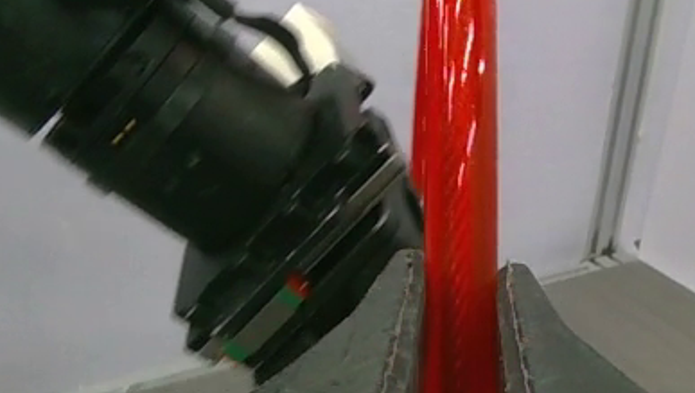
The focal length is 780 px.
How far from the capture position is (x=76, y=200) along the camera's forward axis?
668 millimetres

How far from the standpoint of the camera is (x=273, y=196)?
22.0 centimetres

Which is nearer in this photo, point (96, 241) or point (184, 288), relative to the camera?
point (184, 288)

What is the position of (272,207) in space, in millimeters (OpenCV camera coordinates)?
(-20, 3, 220)

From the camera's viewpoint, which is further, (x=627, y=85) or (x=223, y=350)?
(x=627, y=85)

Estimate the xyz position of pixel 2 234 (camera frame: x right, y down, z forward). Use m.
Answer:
(-0.263, 0.029, 0.654)

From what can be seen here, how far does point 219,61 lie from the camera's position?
217 millimetres

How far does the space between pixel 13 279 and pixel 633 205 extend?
0.665 meters

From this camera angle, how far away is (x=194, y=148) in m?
0.214

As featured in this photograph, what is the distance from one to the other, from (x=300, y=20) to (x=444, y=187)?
0.669 feet

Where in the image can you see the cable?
(453, 207)

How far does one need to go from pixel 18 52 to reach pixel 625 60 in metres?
0.789

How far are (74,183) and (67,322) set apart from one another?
125 mm

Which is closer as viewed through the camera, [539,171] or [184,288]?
[184,288]

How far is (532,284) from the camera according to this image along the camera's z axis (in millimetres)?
126

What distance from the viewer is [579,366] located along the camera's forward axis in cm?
8.9

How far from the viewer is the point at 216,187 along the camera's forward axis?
0.716 ft

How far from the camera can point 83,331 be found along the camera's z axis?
713 millimetres
